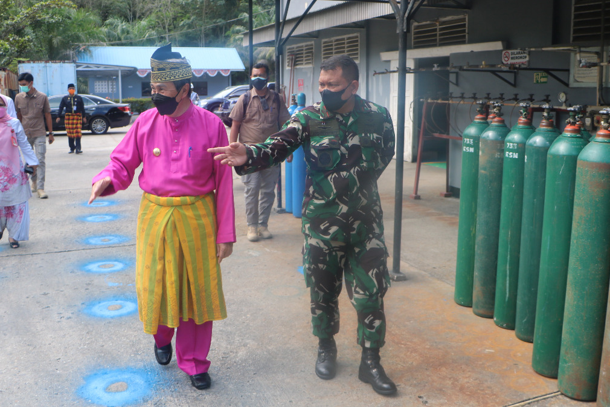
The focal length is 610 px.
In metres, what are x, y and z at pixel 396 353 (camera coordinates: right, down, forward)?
(0.56, 0.92, 3.75)

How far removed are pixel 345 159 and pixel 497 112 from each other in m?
1.52

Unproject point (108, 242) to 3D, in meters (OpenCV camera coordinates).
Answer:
(-2.07, 0.41, 6.49)

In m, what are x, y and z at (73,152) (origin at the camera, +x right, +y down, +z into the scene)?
(-5.48, -1.20, 14.55)

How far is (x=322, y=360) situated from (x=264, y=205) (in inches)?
127

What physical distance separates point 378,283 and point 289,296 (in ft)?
5.36

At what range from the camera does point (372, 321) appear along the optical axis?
3.30 meters

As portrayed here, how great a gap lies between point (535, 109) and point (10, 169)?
5.03 metres

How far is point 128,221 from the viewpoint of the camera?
7472 mm

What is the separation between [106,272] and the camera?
5479 mm

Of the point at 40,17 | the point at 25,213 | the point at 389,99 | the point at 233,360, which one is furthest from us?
the point at 40,17

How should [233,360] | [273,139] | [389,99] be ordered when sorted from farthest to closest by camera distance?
[389,99]
[233,360]
[273,139]

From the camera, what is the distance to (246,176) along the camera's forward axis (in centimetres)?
663

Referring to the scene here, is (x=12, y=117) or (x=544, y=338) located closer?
(x=544, y=338)

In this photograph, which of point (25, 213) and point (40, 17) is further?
point (40, 17)

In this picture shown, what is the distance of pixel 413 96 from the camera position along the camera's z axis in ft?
39.3

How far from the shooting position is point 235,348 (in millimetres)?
3897

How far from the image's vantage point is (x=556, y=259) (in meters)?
3.21

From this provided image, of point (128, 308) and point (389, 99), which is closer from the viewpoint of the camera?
point (128, 308)

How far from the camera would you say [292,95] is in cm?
1522

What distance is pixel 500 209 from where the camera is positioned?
3.90 meters

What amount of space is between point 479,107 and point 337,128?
1675mm

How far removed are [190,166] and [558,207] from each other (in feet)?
6.36
